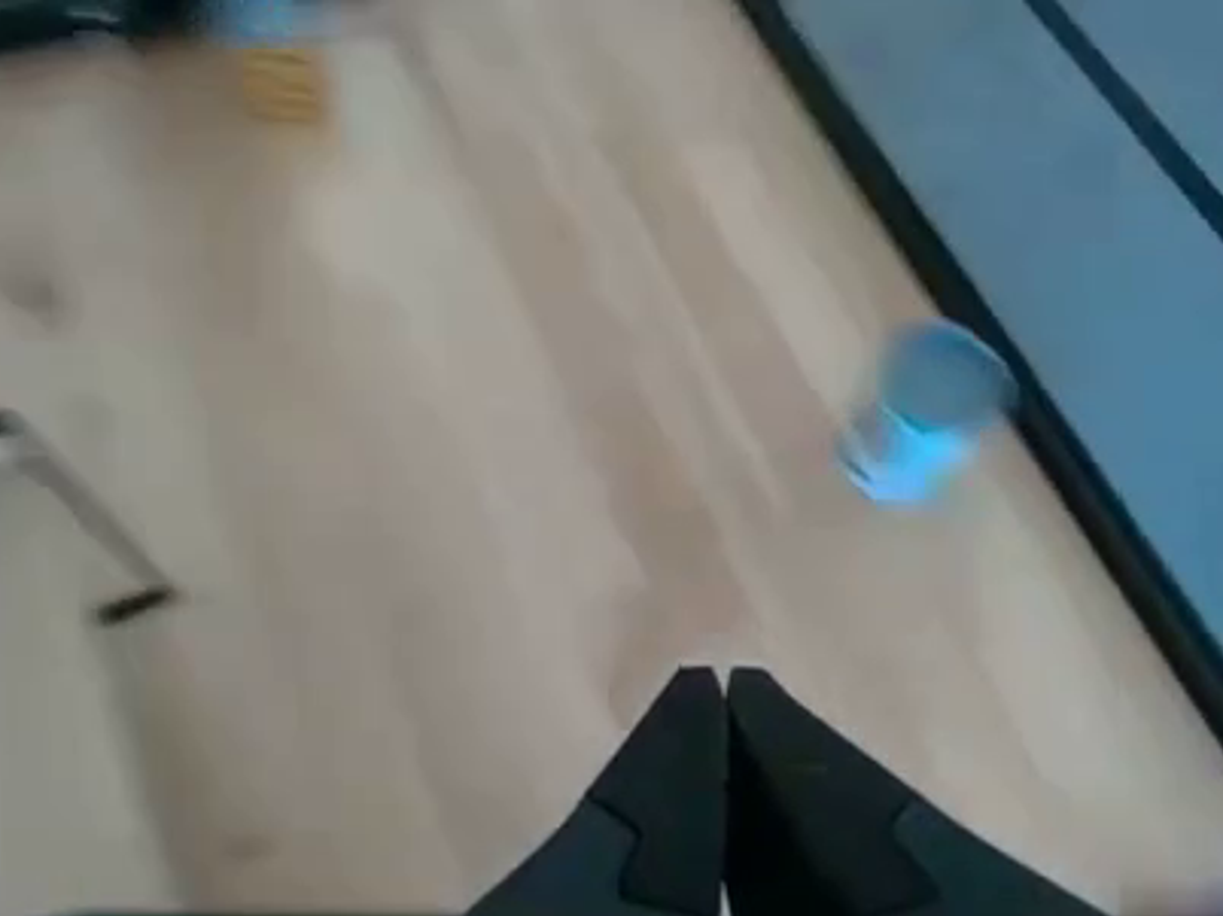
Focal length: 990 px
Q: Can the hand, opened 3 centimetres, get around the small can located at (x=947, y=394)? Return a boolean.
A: False
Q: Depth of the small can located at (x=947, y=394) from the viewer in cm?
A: The camera is 49.3 centimetres from the small can located at (x=947, y=394).
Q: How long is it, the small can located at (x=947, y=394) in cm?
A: Roughly 10.0 centimetres.
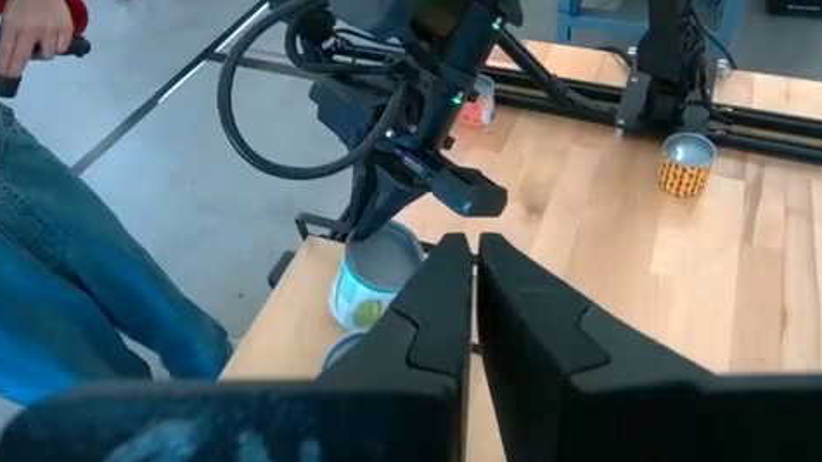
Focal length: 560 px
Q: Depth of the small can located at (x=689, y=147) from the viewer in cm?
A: The camera is 73.2 centimetres from the small can located at (x=689, y=147).
